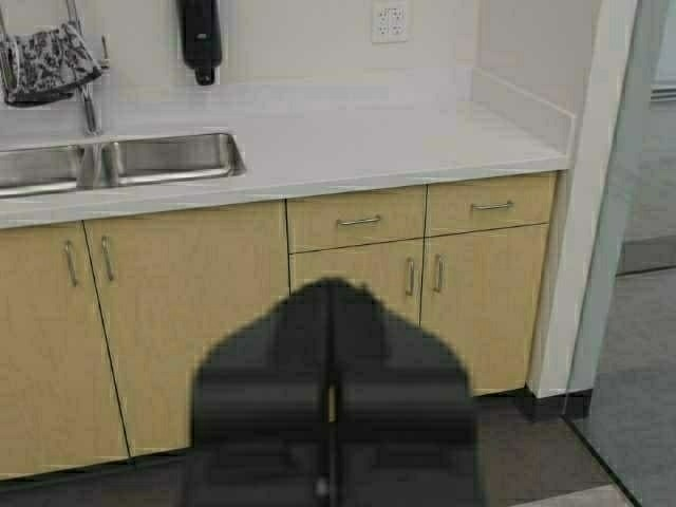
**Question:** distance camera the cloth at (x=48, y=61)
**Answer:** About 165.0 cm

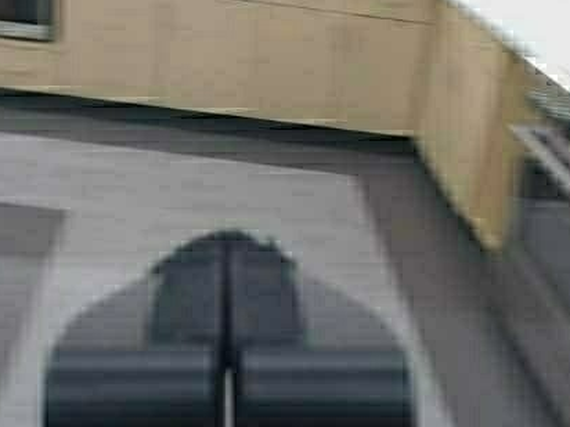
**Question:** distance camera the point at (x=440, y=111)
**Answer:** About 337.1 cm

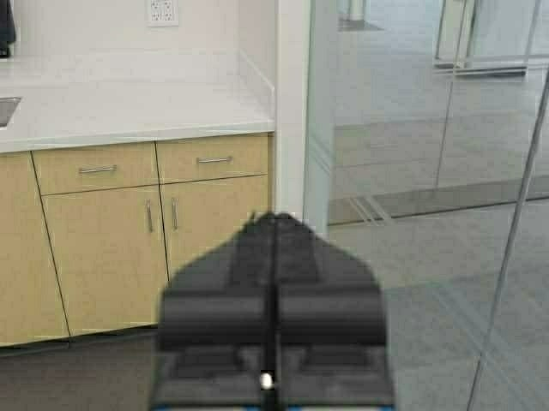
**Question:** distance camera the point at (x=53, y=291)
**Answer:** About 165.6 cm

